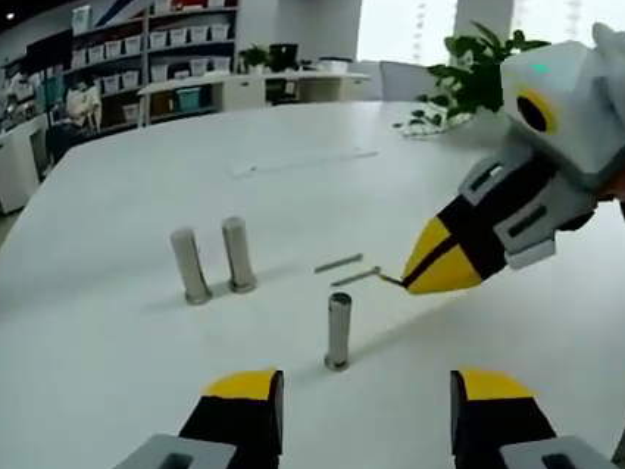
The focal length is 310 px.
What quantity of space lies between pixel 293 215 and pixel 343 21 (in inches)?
188.78

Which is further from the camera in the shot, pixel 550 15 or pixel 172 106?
pixel 172 106

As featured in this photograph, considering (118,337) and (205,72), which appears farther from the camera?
(205,72)

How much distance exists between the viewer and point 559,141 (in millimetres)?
112

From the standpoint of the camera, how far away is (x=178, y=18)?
3.665 meters

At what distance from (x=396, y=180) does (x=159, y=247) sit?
1.221 feet

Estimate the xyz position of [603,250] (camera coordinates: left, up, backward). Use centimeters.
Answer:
(-44.4, -2.5, -32.3)

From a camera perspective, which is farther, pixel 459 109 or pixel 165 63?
pixel 165 63

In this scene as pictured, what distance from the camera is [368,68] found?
144.10 inches

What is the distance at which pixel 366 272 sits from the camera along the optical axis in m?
0.293

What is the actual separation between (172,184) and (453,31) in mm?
3080

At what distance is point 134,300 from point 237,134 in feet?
1.861

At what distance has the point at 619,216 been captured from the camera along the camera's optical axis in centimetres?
42.9

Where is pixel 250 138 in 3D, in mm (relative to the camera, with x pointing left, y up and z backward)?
(148, 220, -694)

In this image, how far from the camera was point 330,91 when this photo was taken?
317.2cm

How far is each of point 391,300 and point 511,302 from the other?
0.401ft

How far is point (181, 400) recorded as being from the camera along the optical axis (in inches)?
7.02

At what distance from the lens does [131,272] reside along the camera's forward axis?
0.946 ft

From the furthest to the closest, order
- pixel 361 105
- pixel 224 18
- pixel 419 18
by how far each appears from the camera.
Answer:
pixel 224 18
pixel 419 18
pixel 361 105

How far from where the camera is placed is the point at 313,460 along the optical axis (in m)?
0.148

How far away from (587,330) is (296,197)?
1.294ft

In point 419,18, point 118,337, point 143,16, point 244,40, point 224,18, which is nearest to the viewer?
point 118,337

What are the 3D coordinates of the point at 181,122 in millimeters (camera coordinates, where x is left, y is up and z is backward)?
(430, 353, -896)
